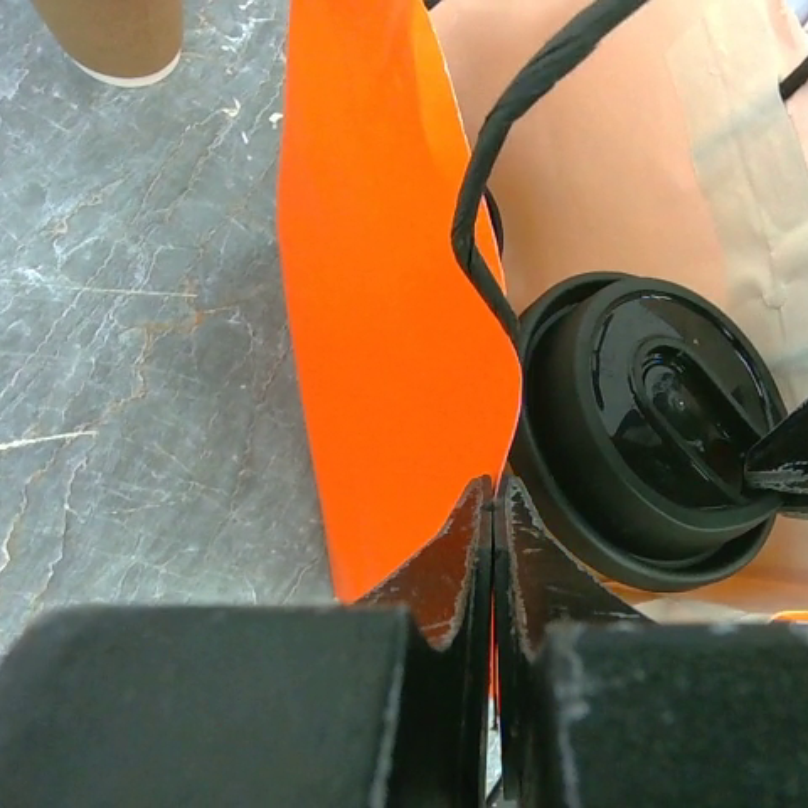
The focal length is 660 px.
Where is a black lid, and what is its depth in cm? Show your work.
Position in the image: (650, 396)
Edges: (636, 585), (661, 281)
Size in the image = sqrt((661 - 636)**2 + (585 - 281)**2) = 305 px
Actual size ~ 7.8 cm
Distance from the camera = focal length * actual size / size in the image = 660 * 7.8 / 305 = 16.9 cm
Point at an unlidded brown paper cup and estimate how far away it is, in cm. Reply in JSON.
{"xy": [123, 41], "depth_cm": 33.3}
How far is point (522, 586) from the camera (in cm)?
8.7
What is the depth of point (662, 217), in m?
0.235
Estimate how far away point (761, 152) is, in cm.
20.1
